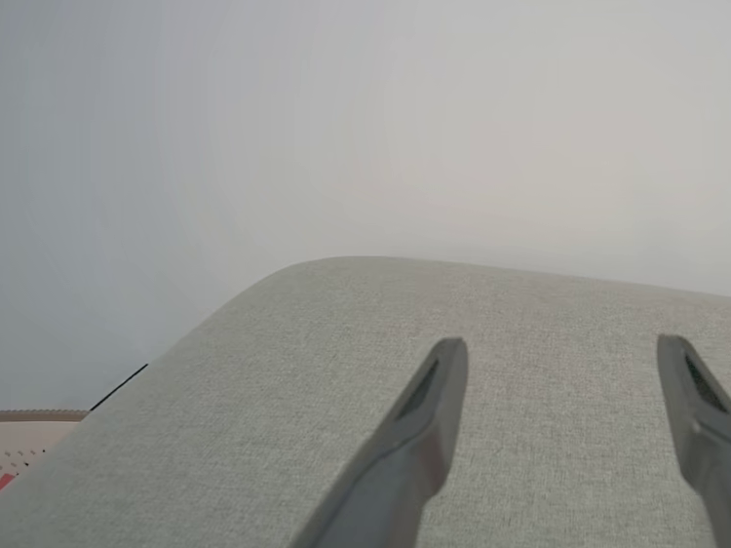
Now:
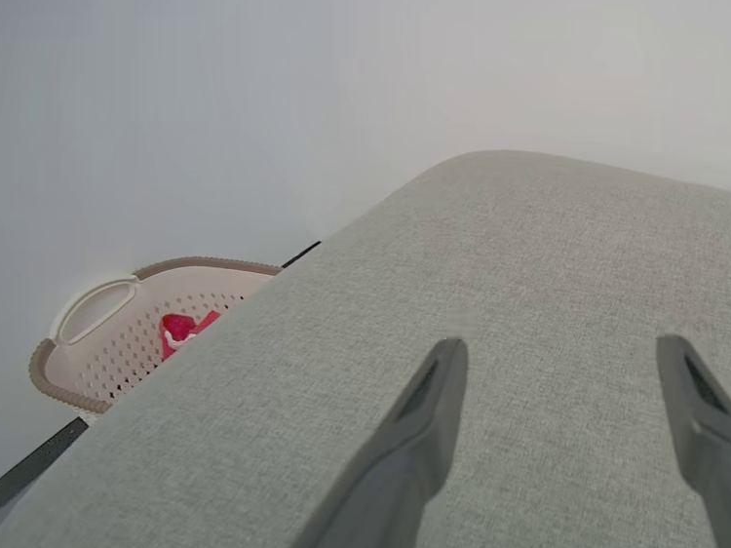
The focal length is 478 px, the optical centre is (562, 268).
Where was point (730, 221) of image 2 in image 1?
[563, 314]
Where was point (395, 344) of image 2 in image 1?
[163, 540]
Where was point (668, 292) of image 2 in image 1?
[492, 410]
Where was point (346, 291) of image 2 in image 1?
[112, 475]
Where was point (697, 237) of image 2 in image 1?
[529, 338]
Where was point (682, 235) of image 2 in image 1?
[514, 338]
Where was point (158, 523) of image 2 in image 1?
out of view
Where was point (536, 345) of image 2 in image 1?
hidden
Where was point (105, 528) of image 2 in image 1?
out of view
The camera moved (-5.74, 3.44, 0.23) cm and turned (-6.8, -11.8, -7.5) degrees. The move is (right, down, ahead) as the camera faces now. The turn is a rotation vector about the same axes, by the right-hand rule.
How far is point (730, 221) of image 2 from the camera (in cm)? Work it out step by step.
Same point in image 1: (563, 314)
Lens distortion: small
Corrected for the turn = (563, 314) rotated by (6.8, 11.8, 7.5) degrees = (660, 264)
Shift in x = 660 − 730 = -70 px
Pixels from centre = 660 − 562 = 98 px
Depth = (focal length × move right − pixels from centre × move ahead) ÷ shift = (478 × (-5.74) − 98 × 0.23) ÷ (-70) = (-2743.72 − 22.54) ÷ (-70) = -2766.26 ÷ (-70) = 39.5 cm
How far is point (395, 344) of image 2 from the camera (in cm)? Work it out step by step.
Same point in image 1: (163, 540)
Lens distortion: too large to triangulate
Depth by eye ≈ 25.1 cm
